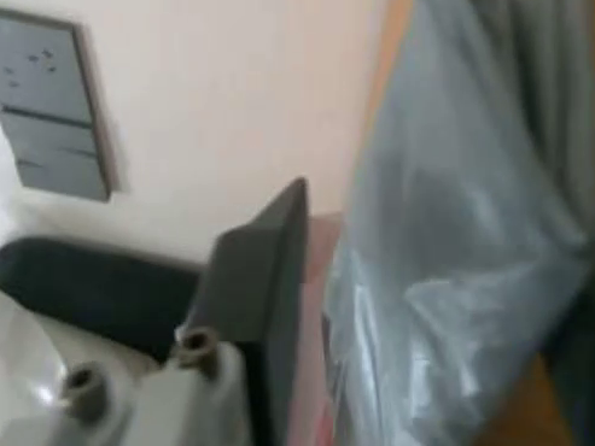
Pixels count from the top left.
How far away does the surface at [18, 282] sit from the point where this was shot? Reply in plain English. -> Roughly 26.8 in from the viewpoint.
Checking: how far is the surface at [82, 282] from my camera right now? Reply in plain English. -> I'd say 26.5 in.
checking depth order, the surface at [198, 31] or the surface at [15, 147] nearer the camera? Reply in plain English. -> The surface at [198, 31] is closest.
The surface at [123, 170]: less than 10 in from camera? Return a boolean. -> False
